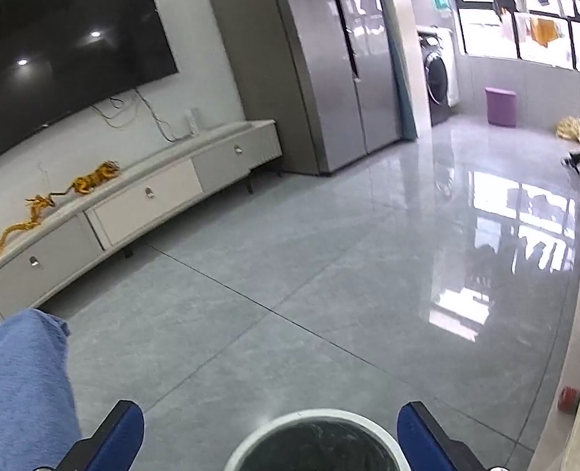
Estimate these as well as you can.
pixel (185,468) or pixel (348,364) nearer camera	Pixel (185,468).
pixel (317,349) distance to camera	90 cm.
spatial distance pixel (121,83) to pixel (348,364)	170 cm.
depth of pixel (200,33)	184 cm.
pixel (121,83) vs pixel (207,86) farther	Pixel (207,86).
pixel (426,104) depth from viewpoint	249 cm.
